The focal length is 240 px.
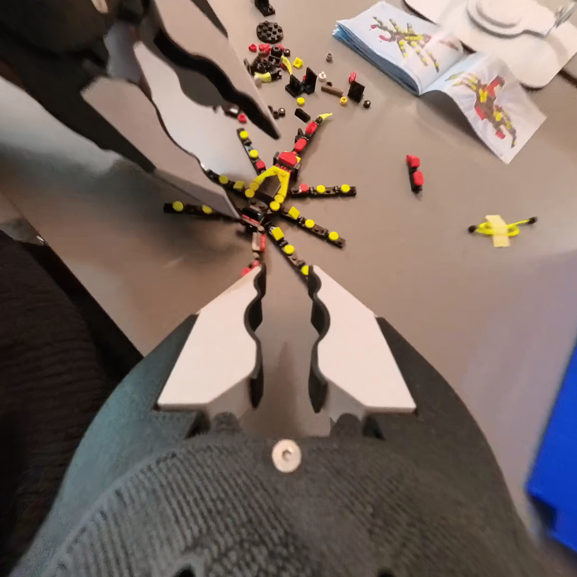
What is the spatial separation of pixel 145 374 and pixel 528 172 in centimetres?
39.6

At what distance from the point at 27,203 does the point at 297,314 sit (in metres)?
0.246

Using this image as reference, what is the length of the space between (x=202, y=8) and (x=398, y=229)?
0.209 meters

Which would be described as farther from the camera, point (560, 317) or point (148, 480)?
point (560, 317)

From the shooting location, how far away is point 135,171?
0.732ft

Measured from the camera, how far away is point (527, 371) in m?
0.206

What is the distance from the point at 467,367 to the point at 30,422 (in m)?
0.298

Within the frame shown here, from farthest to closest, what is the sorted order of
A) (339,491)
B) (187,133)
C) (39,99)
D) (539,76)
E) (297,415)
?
1. (539,76)
2. (187,133)
3. (297,415)
4. (39,99)
5. (339,491)

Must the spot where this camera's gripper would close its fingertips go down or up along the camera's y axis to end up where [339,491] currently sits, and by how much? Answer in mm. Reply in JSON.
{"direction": "down", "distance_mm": 52}

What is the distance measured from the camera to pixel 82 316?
184mm

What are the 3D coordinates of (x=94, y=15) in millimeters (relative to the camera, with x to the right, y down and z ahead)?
(-88, -124, 110)

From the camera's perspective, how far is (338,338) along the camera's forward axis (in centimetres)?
8.3

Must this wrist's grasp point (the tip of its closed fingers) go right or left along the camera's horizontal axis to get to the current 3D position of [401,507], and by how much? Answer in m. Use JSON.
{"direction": "right", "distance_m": 0.020}

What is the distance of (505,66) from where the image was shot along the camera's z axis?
0.287m

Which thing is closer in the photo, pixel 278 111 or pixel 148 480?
pixel 148 480

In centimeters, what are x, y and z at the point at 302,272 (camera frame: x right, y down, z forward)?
(1.2, -1.4, 20.5)

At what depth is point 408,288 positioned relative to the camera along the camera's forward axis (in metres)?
0.217

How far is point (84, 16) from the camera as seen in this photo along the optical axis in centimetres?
10.8

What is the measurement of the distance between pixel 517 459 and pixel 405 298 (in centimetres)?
14.5

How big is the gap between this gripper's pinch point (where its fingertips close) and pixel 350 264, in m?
0.087

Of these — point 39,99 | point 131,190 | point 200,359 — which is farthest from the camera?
point 131,190

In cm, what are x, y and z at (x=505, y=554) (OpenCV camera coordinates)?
(3.4, 4.2, 3.8)

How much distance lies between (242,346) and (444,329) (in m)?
0.199

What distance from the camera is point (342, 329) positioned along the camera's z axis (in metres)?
0.087

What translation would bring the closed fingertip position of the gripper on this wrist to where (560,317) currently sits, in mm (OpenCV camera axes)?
(250, 41, 70)

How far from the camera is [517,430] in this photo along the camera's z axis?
0.192m

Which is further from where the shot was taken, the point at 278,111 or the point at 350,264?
the point at 278,111
